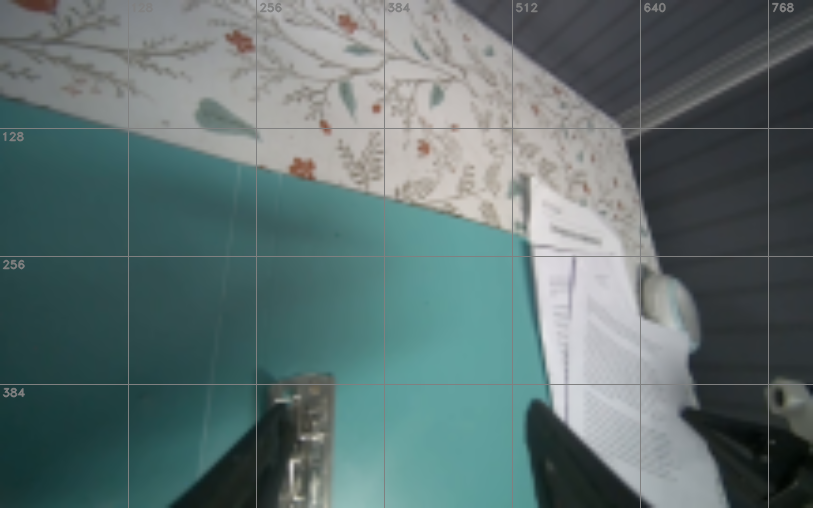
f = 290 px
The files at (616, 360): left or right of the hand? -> Right
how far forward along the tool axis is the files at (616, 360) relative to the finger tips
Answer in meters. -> 0.184 metres
